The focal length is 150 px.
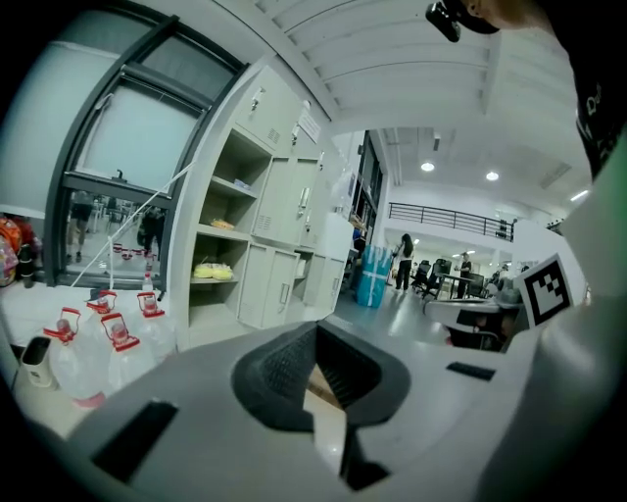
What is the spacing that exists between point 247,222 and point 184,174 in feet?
2.306

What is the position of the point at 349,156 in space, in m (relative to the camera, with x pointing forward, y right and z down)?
(2.248, 0.607, -1.610)

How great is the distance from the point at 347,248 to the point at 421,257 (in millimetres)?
5641

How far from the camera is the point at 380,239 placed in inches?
225.84

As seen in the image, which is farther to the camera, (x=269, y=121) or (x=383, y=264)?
(x=383, y=264)

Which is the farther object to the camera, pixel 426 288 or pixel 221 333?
pixel 426 288

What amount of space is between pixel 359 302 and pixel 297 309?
126.4 cm

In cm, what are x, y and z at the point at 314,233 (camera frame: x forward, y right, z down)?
(109.8, 0.9, -12.3)

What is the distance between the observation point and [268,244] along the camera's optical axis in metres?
0.769

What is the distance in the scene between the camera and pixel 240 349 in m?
0.063

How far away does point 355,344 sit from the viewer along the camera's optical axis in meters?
0.074

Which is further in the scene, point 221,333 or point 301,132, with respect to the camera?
point 301,132

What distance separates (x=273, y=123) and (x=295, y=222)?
1.771 feet

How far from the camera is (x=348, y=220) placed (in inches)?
105.30

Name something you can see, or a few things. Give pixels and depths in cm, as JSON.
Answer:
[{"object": "lockers", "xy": [279, 211], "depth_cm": 65.1}]

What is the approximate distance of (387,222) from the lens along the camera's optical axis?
241.17 inches

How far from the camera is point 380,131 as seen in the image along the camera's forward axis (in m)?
3.685

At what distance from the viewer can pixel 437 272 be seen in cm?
342.1
